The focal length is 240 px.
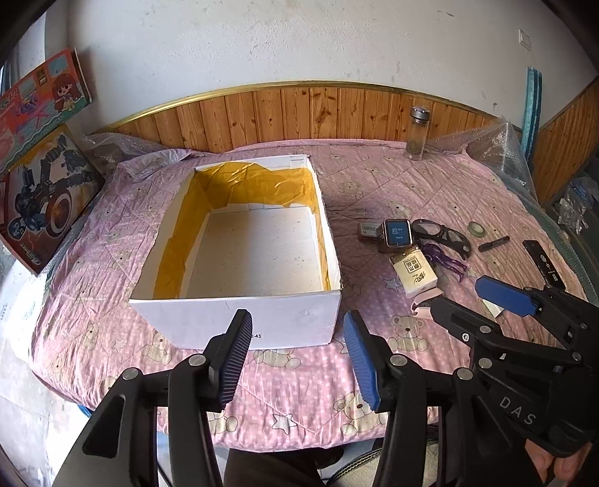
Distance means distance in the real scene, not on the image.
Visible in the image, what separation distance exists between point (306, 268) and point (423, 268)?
0.615 feet

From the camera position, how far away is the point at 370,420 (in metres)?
0.205

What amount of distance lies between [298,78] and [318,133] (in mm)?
212

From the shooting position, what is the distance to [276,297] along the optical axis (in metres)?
0.200

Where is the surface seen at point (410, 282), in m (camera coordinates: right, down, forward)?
(0.167, 0.057, 0.322)

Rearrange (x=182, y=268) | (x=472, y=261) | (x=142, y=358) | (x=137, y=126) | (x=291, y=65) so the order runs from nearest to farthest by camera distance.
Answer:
(x=142, y=358) → (x=182, y=268) → (x=472, y=261) → (x=291, y=65) → (x=137, y=126)

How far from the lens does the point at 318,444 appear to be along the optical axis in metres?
0.194

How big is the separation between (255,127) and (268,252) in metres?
0.527

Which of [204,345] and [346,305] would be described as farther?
[346,305]

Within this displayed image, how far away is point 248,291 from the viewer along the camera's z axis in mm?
349

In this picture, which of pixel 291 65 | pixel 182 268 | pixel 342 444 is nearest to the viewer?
pixel 342 444

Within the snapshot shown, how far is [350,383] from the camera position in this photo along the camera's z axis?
0.243m

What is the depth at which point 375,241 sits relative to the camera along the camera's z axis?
42.0cm

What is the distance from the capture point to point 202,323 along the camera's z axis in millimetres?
227

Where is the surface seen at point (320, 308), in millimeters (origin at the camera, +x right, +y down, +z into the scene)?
(20, 62, 218)

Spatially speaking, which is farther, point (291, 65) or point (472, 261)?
point (291, 65)

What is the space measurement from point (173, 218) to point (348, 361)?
0.328 meters

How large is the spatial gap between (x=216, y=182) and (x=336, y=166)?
1.156 ft

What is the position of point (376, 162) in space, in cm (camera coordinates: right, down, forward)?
(23.9, -25.5, 67.1)

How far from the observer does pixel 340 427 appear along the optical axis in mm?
202

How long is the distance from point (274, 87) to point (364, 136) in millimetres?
356

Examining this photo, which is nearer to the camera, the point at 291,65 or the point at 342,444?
the point at 342,444

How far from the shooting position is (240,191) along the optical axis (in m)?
0.462
